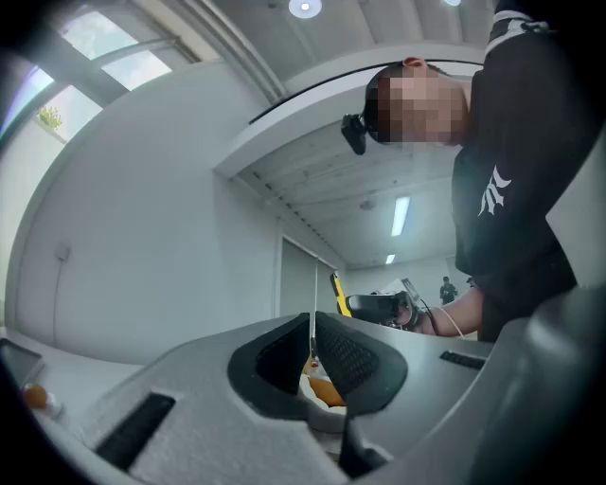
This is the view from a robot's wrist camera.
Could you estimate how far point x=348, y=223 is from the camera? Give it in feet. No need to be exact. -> ~9ft
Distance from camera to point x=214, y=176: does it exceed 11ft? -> Nope
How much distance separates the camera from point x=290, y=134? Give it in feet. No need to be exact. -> ~3ft
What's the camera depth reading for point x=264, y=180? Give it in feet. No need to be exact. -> ~6ft
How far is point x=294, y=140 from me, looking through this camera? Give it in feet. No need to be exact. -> ~4ft
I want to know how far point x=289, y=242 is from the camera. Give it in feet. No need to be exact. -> ~9ft
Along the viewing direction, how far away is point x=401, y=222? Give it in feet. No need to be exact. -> ~7ft
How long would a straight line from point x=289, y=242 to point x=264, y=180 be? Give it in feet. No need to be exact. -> ~4ft
